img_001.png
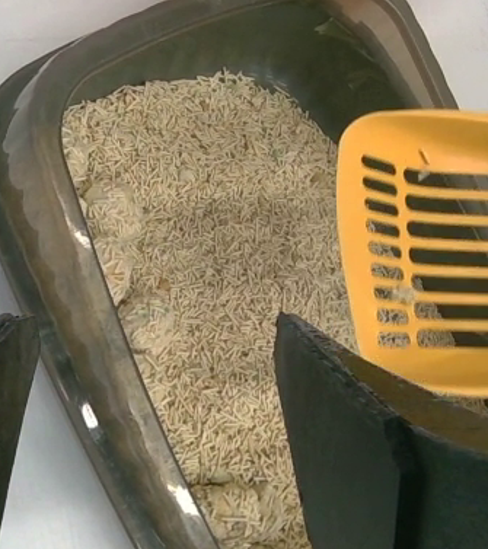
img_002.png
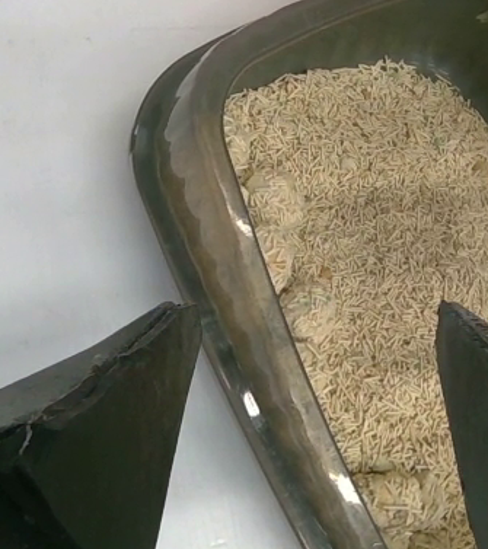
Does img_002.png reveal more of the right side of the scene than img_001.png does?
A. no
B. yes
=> A. no
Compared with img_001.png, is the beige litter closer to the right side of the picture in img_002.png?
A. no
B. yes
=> B. yes
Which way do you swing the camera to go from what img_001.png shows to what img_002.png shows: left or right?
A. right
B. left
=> B. left
